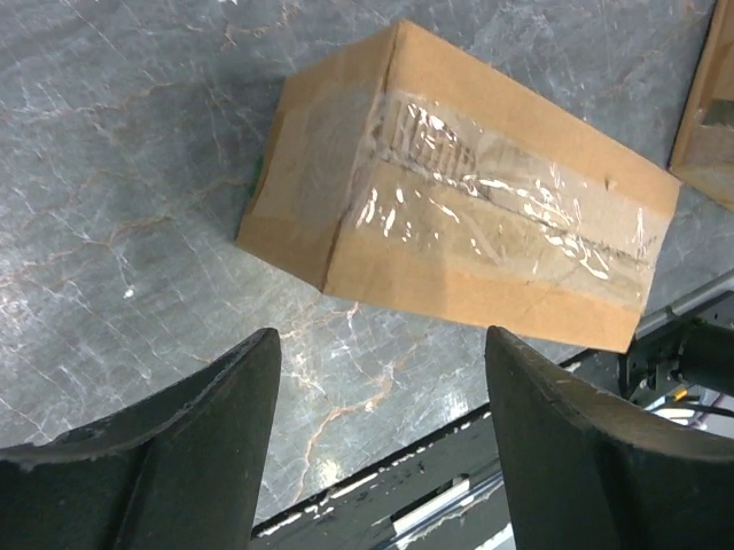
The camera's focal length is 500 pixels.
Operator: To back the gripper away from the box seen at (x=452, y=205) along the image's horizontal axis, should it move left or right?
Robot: left
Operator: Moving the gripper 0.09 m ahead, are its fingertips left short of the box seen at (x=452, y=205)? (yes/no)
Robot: no
